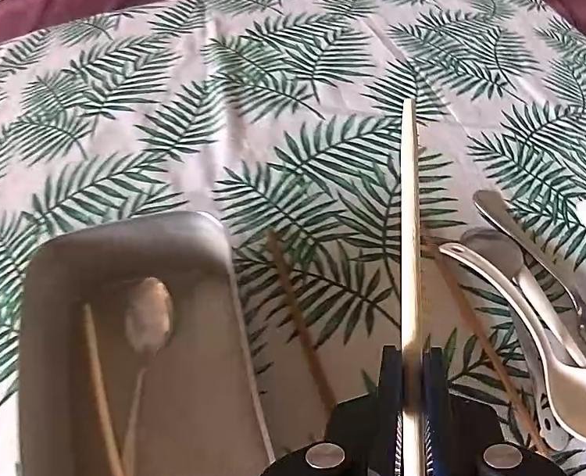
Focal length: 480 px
Can you measure the pale chopstick at (101, 399) to the metal spoon at (150, 321)?
A: 8.4 centimetres
B: 5.4 centimetres
C: 3.6 centimetres
D: 12.8 centimetres
Answer:
B
Can you measure the grey tray at (133, 231) to pixel (294, 380)?
A: 12.2 centimetres
B: 25.2 centimetres
Answer:
A
Can you measure pixel (555, 277) to pixel (498, 332)?
A: 6.4 centimetres
B: 11.4 centimetres
C: 20.1 centimetres
D: 3.6 centimetres
Answer:
A
Can you measure pixel (570, 359) to pixel (559, 255)?
A: 8.5 centimetres
B: 5.2 centimetres
Answer:
A
